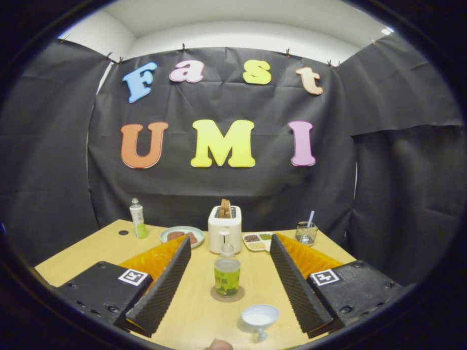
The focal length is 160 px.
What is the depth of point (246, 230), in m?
0.824
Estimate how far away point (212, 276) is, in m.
0.397
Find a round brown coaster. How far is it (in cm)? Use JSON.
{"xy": [240, 292], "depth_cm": 31.6}
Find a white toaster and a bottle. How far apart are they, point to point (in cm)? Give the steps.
White toaster: pixel (229, 225), depth ~ 53.1 cm
Bottle: pixel (135, 208), depth ~ 58.7 cm
Offset across the image ~ 39.7 cm
Depth offset = 58.7 - 53.1 = 5.6 cm
Distance = sqrt(offset across the image**2 + depth offset**2) = sqrt(39.7**2 + 5.6**2) = 40.1 cm
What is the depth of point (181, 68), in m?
0.828
